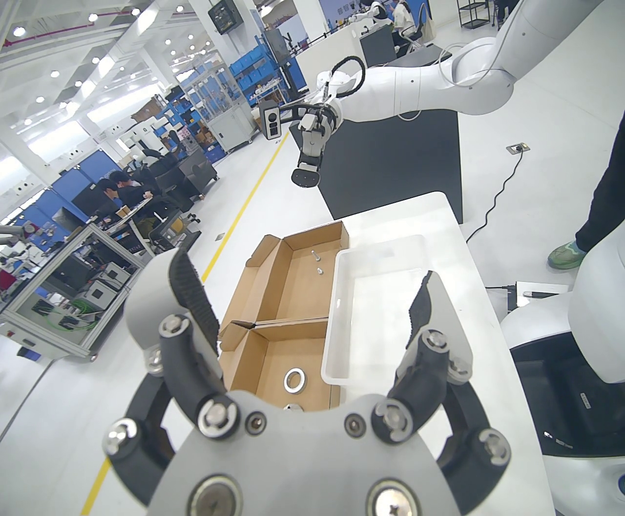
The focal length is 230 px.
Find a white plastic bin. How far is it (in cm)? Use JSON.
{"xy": [376, 285], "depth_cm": 56.8}
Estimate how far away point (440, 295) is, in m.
0.104
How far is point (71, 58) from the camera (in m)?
4.506
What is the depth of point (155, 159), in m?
3.841
